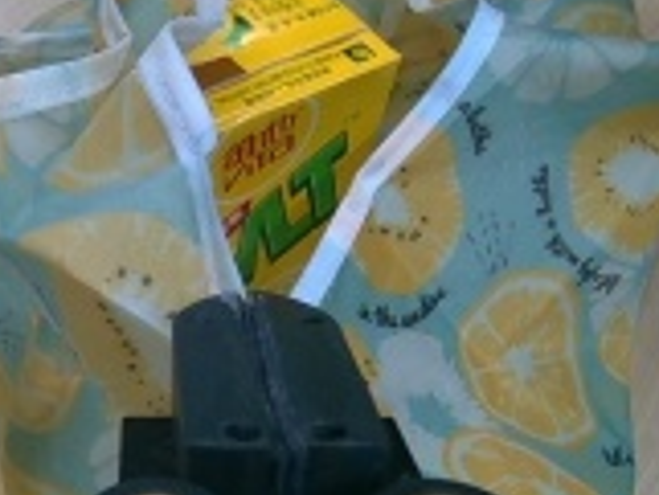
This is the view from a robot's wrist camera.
**Question:** how far is the point at (288, 362) from the small yellow carton @ (288, 124) in real life
(in centimetres) Number only.
**Answer:** 12.4

**Question:** Find out if the point at (259, 243) is farther than 40 cm from the camera
Return a boolean.
**Answer:** false

**Question:** Need depth of the point at (206, 492) from the camera. (in centimetres) Number only.
**Answer:** 7.4

